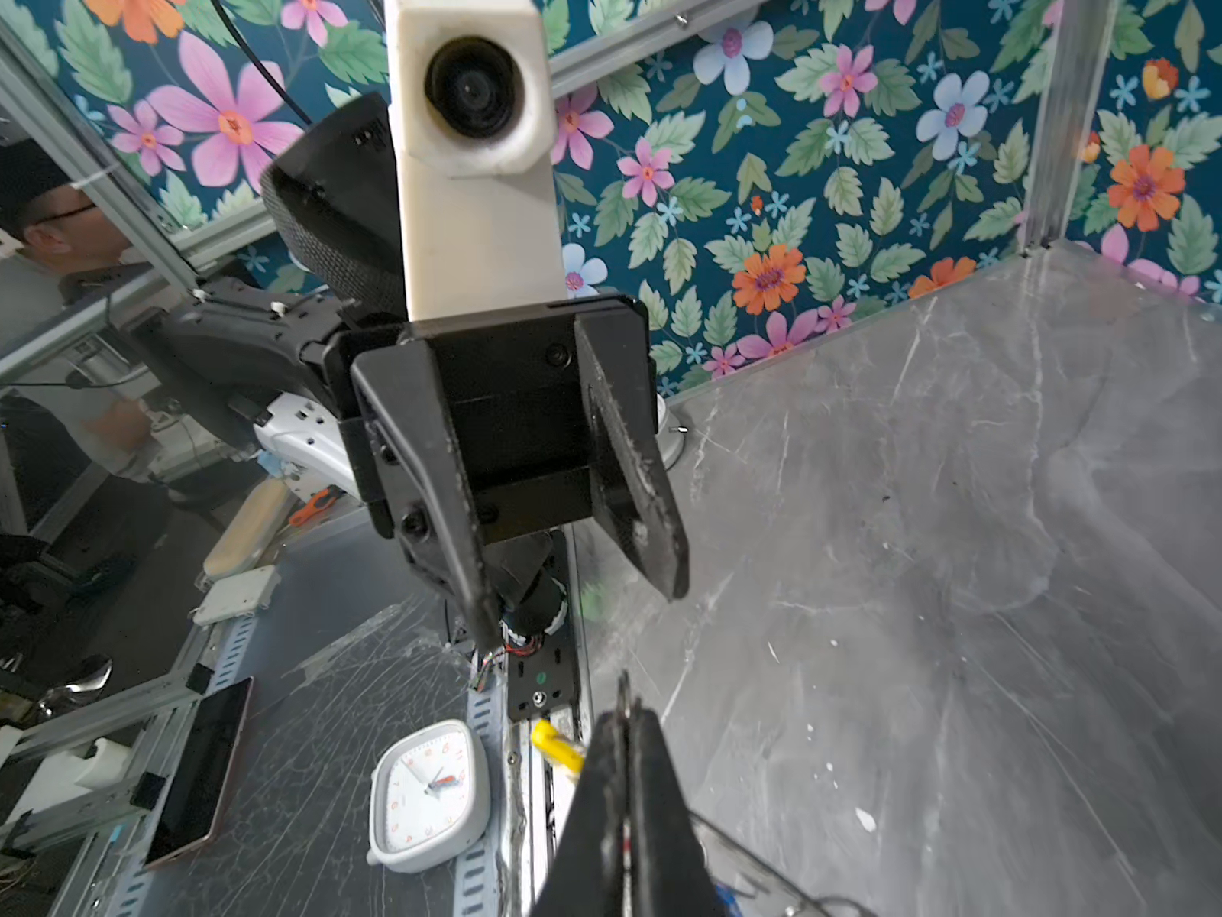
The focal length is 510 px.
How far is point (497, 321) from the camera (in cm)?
15.2
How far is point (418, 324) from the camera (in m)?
0.15
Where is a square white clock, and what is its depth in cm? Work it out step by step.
Pixel: (429, 781)
Opposite edges: (371, 792), (490, 800)
Size in pixels = sqrt((490 - 371)^2 + (800 - 792)^2) = 119 px
Real size ≈ 10.5 cm
Depth = focal length * real size / size in pixels = 510 * 10.5 / 119 = 45.0 cm
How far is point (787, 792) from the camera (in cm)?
38.1
